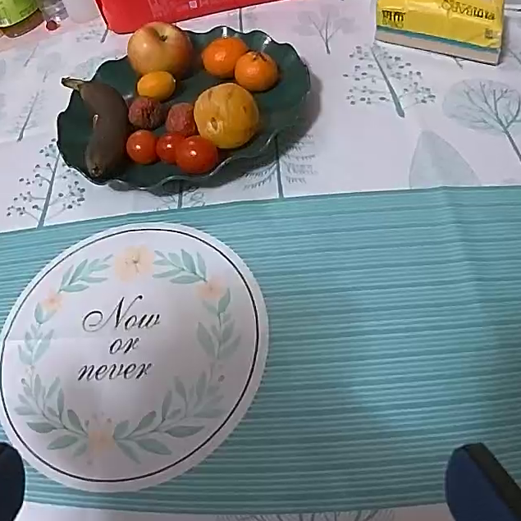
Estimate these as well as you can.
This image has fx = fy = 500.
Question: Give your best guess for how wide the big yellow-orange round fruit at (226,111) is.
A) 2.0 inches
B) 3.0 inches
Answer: A) 2.0 inches

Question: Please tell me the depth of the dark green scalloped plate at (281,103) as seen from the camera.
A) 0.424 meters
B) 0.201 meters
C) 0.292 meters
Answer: A) 0.424 meters

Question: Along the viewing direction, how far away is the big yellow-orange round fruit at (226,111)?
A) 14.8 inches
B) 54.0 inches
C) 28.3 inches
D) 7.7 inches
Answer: A) 14.8 inches

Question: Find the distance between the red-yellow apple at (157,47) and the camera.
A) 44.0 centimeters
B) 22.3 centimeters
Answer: A) 44.0 centimeters

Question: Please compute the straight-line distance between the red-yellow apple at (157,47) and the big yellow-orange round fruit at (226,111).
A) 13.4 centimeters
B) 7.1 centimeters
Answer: A) 13.4 centimeters

